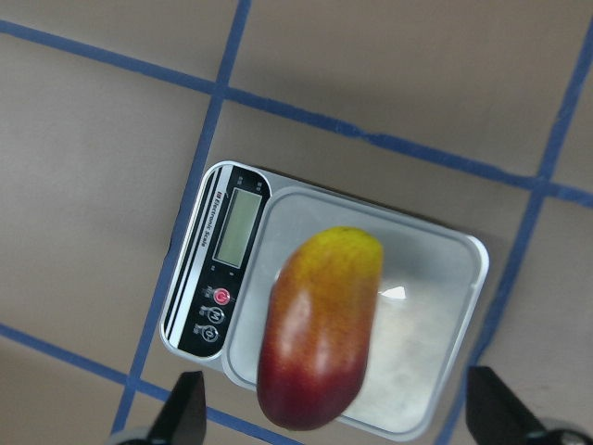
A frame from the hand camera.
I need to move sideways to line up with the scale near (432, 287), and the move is 8.3 cm right.
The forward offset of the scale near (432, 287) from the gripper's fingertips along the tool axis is 14.7 cm.
